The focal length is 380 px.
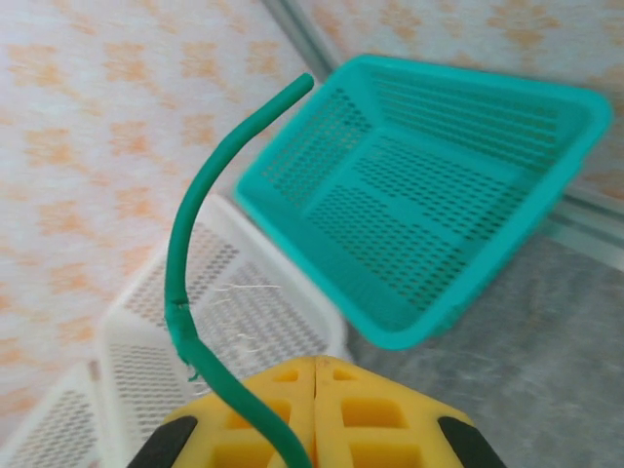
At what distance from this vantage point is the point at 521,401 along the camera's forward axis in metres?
0.31

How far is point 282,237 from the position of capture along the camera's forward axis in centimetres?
41.1

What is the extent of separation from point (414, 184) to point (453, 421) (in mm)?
445

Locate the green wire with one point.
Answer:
[175, 281]

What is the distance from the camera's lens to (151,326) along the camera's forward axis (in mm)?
566

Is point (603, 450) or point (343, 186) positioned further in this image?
point (343, 186)

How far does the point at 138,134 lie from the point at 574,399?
0.56 m

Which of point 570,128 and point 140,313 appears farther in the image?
point 140,313

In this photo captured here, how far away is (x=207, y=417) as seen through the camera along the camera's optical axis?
0.06 metres

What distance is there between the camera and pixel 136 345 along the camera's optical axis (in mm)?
533

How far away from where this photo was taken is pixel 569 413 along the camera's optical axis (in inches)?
11.28

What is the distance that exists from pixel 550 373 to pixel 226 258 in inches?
17.18

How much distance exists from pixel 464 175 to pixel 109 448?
19.38 inches

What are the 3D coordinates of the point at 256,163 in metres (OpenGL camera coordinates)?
(-0.081, 0.093, -0.526)

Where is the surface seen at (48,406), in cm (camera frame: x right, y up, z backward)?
(-36.2, -23.7, -51.0)

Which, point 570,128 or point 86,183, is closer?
point 570,128

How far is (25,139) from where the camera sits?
0.46 m

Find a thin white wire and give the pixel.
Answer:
(255, 287)

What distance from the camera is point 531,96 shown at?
327 mm
